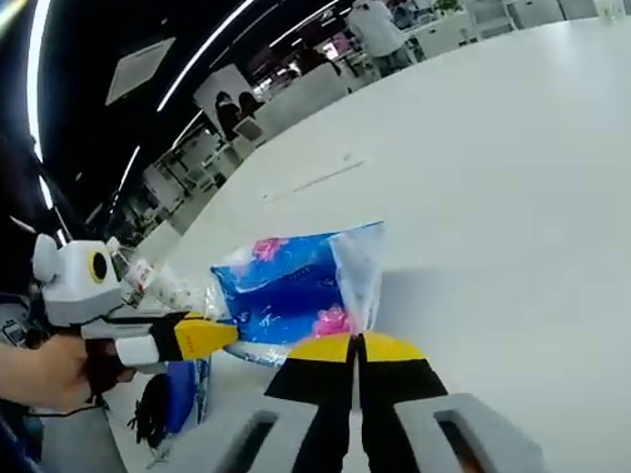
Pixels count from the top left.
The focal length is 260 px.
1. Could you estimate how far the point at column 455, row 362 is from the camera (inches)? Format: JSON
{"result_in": 4.7}
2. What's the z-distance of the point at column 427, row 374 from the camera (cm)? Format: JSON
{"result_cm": 7.2}
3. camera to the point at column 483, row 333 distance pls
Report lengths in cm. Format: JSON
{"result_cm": 11.9}
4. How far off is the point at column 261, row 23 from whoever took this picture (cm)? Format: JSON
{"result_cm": 380.4}
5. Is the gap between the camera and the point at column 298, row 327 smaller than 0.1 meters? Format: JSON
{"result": false}
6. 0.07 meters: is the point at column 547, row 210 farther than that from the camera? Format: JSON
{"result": true}
